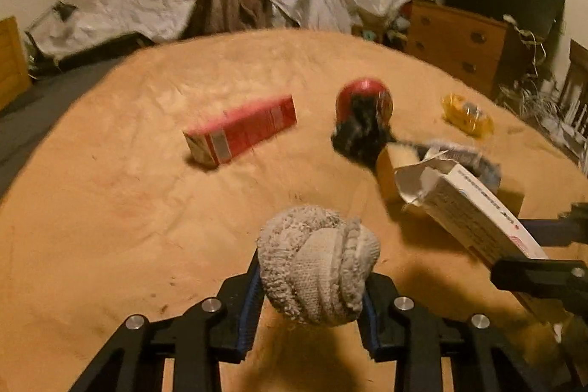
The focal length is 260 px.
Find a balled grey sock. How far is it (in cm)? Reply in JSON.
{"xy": [317, 265], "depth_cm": 8.0}
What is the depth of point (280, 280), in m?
0.083
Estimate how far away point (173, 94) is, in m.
0.412
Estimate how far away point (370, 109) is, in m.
0.261
